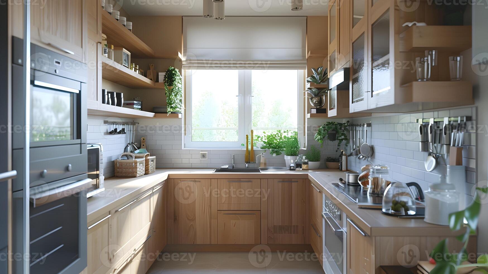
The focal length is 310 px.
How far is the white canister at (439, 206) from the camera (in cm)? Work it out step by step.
Edge pixels: (441, 182), (441, 225)
Real span ~ 21.2 cm
Span in the image = 225 - 182 = 43 px
Distance = focal length * real span / span in the image = 310 * 21.2 / 43 = 152.8 cm
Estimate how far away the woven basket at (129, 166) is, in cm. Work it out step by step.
Edge pixels: (114, 164), (144, 164)
Real span ~ 31.5 cm
Span in the image = 144 - 114 = 30 px
Distance = focal length * real span / span in the image = 310 * 31.5 / 30 = 325.5 cm
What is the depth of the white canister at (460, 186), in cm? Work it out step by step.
Edge pixels: (456, 165), (457, 210)
Real span ~ 24.8 cm
Span in the image = sqrt((457 - 456)**2 + (210 - 165)**2) = 45 px
Distance = focal length * real span / span in the image = 310 * 24.8 / 45 = 170.8 cm
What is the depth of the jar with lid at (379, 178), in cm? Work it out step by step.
Edge pixels: (379, 165), (379, 195)
Real span ~ 20.7 cm
Span in the image = 195 - 165 = 30 px
Distance = focal length * real span / span in the image = 310 * 20.7 / 30 = 213.9 cm
